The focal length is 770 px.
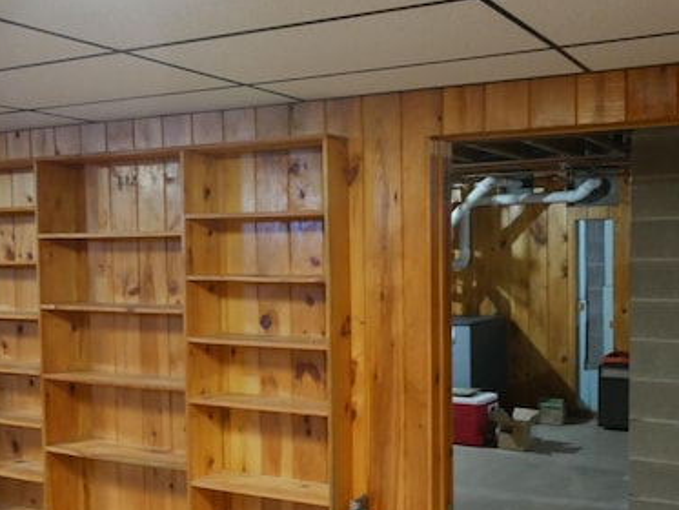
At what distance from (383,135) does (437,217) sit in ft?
1.35

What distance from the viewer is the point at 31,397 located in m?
4.53

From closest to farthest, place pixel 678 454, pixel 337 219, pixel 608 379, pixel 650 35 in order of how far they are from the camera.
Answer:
pixel 650 35 → pixel 337 219 → pixel 678 454 → pixel 608 379

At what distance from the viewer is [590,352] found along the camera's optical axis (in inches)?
287

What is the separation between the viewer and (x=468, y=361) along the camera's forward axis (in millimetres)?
6848

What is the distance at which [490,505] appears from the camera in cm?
463

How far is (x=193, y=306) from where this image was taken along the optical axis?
3.61 metres

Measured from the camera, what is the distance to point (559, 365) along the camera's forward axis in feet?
24.2

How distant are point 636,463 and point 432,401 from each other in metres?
1.56

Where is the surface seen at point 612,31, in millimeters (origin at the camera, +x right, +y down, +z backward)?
(796, -649, -2224)

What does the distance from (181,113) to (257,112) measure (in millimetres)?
415

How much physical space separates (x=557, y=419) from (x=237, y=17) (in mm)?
5727

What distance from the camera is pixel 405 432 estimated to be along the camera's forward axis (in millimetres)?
3204

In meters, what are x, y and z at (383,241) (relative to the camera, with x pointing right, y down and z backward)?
(0.19, -0.06, -3.26)

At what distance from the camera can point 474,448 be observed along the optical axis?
6.13 meters

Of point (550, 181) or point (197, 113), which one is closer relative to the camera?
point (197, 113)

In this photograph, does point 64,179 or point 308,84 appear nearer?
point 308,84

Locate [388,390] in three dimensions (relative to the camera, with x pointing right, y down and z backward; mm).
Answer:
(210, 575, -3243)

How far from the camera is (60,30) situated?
227 cm

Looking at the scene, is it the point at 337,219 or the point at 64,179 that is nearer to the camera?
the point at 337,219

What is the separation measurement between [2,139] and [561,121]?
3.03 metres

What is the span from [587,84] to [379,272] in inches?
44.0

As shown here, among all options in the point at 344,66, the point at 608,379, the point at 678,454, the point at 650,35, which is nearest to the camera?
the point at 650,35
